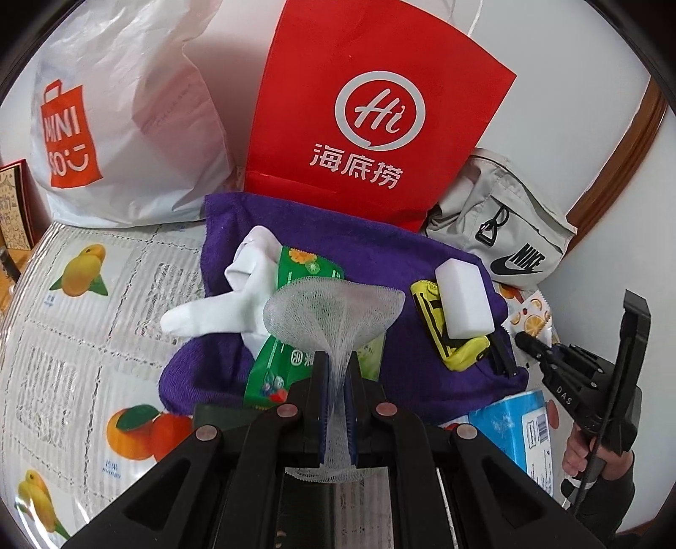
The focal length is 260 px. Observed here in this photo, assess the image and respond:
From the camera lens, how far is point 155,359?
0.16 meters

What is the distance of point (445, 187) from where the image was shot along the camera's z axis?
0.26 metres

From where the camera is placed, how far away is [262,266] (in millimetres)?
176

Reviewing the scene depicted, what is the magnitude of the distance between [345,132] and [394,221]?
0.13 meters

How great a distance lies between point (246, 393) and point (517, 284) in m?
0.47

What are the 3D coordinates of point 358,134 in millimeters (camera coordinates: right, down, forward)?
(23, -152, 213)

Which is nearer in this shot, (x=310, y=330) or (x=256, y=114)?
(x=310, y=330)

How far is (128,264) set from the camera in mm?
192

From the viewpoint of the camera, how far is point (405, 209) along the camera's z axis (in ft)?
0.95

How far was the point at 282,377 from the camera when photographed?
15.7 centimetres

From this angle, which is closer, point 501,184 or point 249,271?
point 249,271

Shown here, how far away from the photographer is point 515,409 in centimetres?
17.9

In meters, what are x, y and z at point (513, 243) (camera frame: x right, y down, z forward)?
(0.268, -0.074, 0.315)

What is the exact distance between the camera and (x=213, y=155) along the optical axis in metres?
0.21

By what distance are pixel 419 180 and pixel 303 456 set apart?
0.906 ft

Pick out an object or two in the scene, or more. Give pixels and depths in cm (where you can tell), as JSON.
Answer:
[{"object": "knit white sock", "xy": [220, 303], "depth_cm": 15.2}, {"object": "white mesh pouf", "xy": [334, 305]}, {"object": "smooth red paper bag", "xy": [372, 105], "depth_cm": 18.8}, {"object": "crinkly white plastic bag", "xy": [127, 126]}]

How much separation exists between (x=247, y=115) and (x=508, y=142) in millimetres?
418

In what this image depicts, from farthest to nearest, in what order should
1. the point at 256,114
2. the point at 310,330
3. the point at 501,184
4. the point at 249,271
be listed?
1. the point at 501,184
2. the point at 256,114
3. the point at 249,271
4. the point at 310,330
